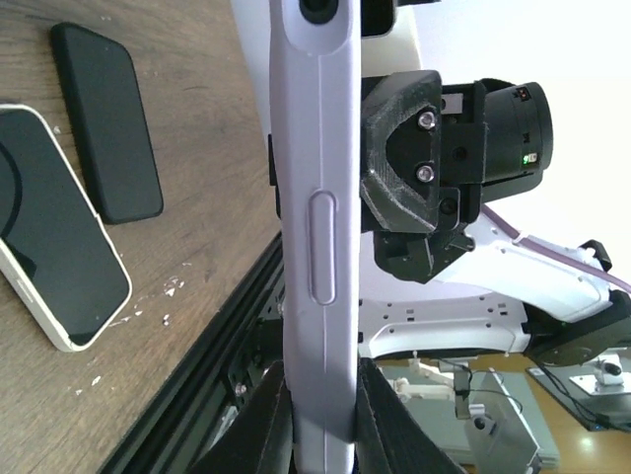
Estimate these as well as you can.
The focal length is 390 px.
Estimate the distance that separates the phone at column 95, row 66 and the white case at column 21, row 281.
[a] 2.7 inches
[b] 1.7 inches
[c] 6.9 inches
[d] 4.3 inches
[c]
What is the maximum extent of the phone at column 95, row 66?
[a] 12.6 inches
[b] 5.9 inches
[c] 2.8 inches
[b]
Distance of the phone at column 95, row 66 from the lens?
[a] 3.7 inches
[b] 11.7 inches
[c] 6.6 inches
[b]
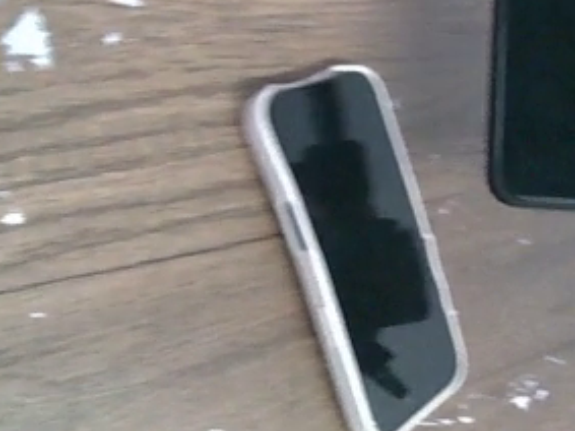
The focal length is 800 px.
Distance of the phone at column 326, row 143 from the lens?
[a] 9.0 inches
[b] 12.8 inches
[b]
